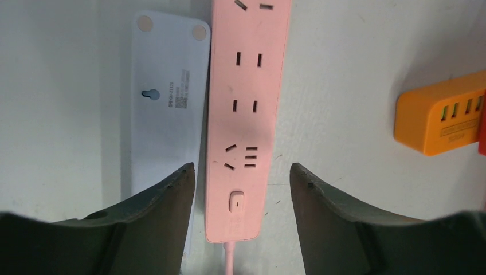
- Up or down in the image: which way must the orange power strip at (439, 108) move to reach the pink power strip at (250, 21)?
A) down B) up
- B) up
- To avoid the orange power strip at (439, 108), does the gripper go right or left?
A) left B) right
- A) left
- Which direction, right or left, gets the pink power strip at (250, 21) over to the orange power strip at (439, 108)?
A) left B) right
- B) right
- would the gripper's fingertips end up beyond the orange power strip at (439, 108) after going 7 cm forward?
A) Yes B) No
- A) Yes
